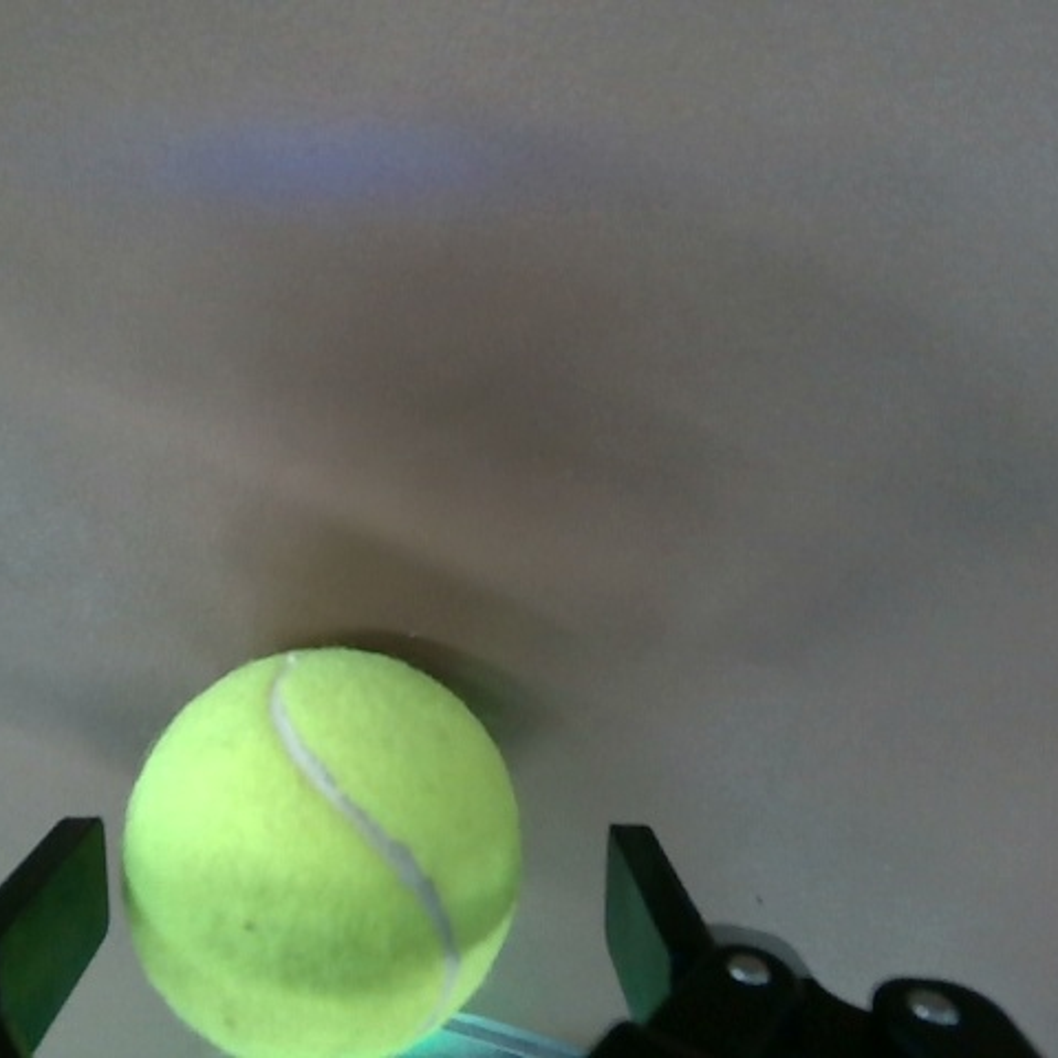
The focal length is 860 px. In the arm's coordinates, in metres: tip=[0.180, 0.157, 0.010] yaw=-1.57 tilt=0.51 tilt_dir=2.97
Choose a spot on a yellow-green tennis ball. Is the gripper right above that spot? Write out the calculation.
Yellow-green tennis ball: at (322, 858)
Where the gripper would land: (376, 759)
Error right in the picture ≈ -0.001 m
Error up in the picture ≈ 0.033 m (measured parallel to the ground, though from here the point appears below the landing spot)
Picture right, in the arm's axes = (cos(yaw), sin(yaw)) = (cos(-1.57), sin(-1.57)) = (0.001, -1.000)
Picture up, in the arm's axes = (-sin(yaw), cos(yaw)) = (1.000, 0.001)
Move = error right × picture right + error up × picture up = -0.001 × (0.001, -1.000) + 0.033 × (1.000, 0.001) = (0.033, 0.001) m
New position = tip + move = (0.180, 0.157) + (0.033, 0.001) = (0.213, 0.158) m
Distance to move = √(0.033² + 0.001²) = 0.033 m
Lined up (within 0.02 m)? 0.033 ≥ 0.02, so no
